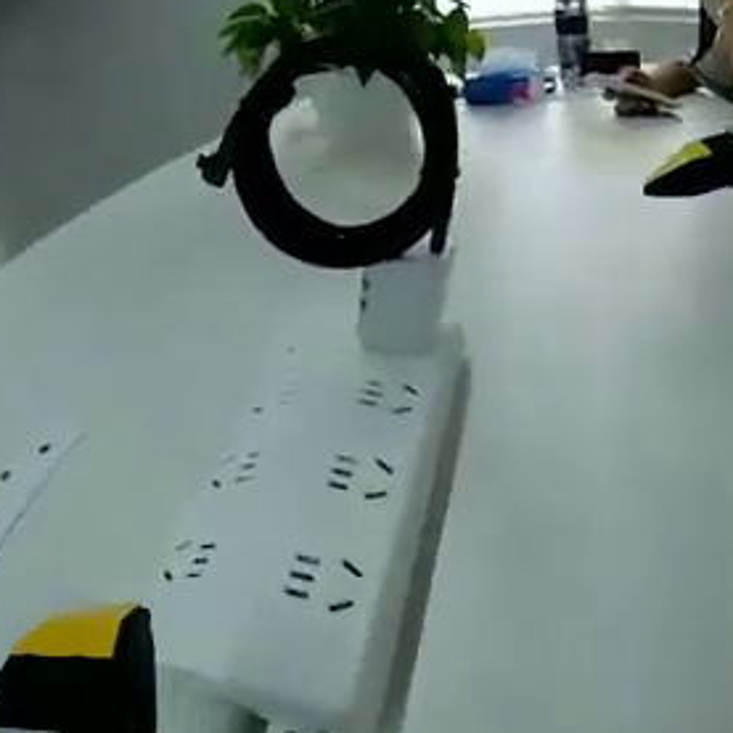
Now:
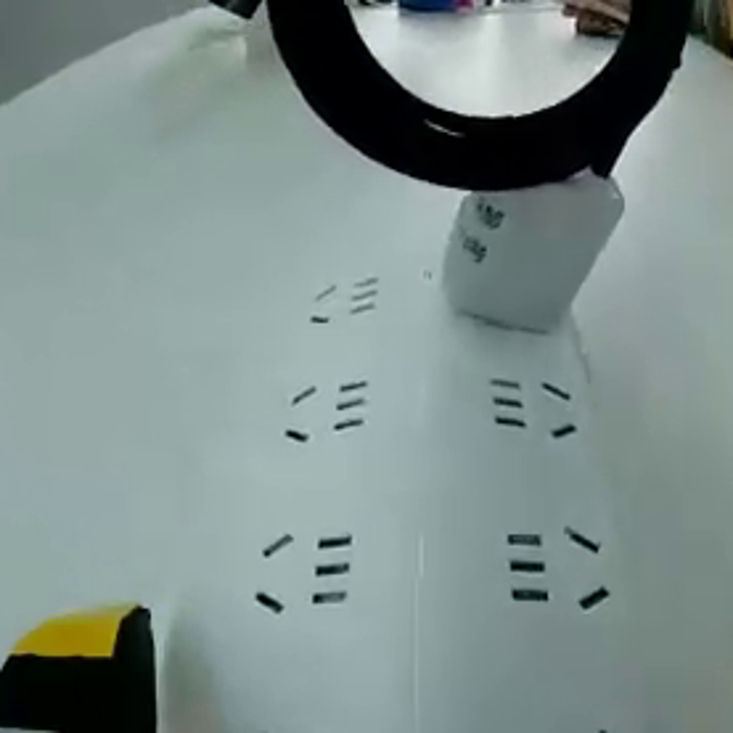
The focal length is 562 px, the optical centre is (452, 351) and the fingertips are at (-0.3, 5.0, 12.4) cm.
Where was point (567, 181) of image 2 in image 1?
[407, 259]
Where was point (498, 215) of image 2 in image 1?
[369, 283]
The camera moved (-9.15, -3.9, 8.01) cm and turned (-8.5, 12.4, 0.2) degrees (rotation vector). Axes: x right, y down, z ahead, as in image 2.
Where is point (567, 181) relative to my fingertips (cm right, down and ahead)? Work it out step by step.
Same point in image 1: (407, 259)
Lens distortion: small
Corrected for the turn = (407, 259) rotated by (8.5, -12.4, -0.2) degrees = (276, 165)
Shift in x = 276 - 567 = -291 px
Pixels from centre = 276 - 452 = -176 px
Depth = (focal length × move right - pixels from centre × move ahead) / shift = (562 × (-9.15) - (-176) × 8.01) / (-291) = (-5142.3 - (-1409.76)) / (-291) = -3732.54 / (-291) = 12.8 cm
Right of the camera ≈ 2.8 cm
Down from the camera ≈ -4.1 cm
From the fingertips = (right, down, depth) - fingertips = (2.8, -4.1, 12.8) - (-0.3, 5.0, 12.4) = (3.1, -9.1, 0.4) cm
Between the fingers? no
